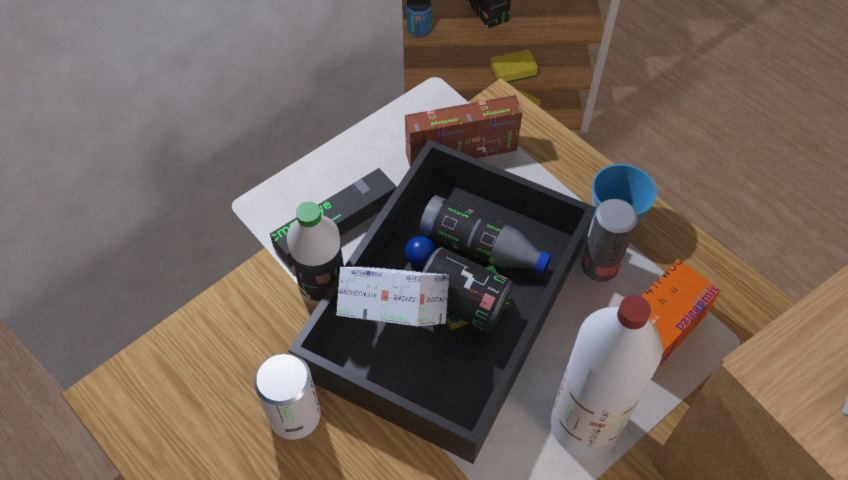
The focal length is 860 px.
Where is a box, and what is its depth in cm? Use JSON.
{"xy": [467, 128], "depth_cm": 126.1}
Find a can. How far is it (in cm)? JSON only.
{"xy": [287, 395], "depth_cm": 98.8}
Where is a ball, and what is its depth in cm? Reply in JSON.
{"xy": [419, 250], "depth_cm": 118.7}
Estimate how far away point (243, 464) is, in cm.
106.9
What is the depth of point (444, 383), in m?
1.123
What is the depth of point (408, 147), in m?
1.287
